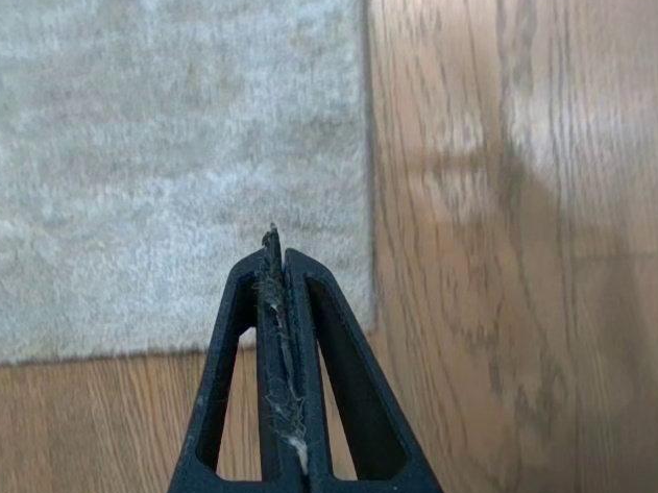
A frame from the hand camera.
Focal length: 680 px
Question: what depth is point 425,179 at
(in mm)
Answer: 529 millimetres.

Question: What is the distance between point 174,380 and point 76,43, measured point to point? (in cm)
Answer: 26.8 centimetres.

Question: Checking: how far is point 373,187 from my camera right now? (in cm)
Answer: 52.5 centimetres.

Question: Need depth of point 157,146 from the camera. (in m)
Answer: 0.498 metres.

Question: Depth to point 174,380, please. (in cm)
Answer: 52.3 centimetres.

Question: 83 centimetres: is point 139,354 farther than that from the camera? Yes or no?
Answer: No.

